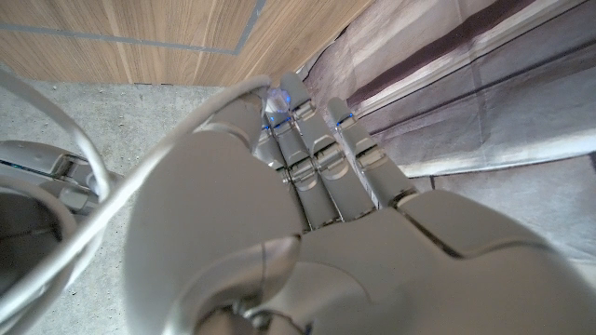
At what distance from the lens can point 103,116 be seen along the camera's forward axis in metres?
0.604

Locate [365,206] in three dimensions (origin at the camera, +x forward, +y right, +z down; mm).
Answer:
(106, 37, 16)

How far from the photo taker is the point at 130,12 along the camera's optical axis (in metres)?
0.391

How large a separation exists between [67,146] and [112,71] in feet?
0.727

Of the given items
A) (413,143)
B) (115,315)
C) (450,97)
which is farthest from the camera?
(115,315)

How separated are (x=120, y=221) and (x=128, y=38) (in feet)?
1.490

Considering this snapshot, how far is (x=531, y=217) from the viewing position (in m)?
0.320

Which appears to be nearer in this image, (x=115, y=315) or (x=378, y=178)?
(x=378, y=178)

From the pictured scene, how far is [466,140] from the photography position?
1.190ft

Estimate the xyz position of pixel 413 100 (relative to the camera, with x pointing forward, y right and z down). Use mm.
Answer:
(446, 259, -142)

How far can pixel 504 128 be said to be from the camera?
1.038 ft

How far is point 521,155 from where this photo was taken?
0.303 metres

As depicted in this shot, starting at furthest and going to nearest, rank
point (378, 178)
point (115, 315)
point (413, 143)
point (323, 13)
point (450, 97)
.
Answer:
1. point (115, 315)
2. point (323, 13)
3. point (413, 143)
4. point (450, 97)
5. point (378, 178)

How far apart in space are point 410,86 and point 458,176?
19.8 centimetres

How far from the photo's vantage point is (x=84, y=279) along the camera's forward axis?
1.840 feet

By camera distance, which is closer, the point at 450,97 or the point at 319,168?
the point at 319,168

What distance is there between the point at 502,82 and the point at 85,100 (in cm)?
94.7

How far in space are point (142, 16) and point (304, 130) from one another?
0.482 metres

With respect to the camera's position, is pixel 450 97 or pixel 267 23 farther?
pixel 267 23

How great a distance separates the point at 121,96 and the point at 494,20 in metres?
0.890

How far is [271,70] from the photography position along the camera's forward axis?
0.733 meters

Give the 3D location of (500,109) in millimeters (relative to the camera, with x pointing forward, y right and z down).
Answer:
(320, 320, -90)

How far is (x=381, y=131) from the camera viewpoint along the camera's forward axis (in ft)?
1.721
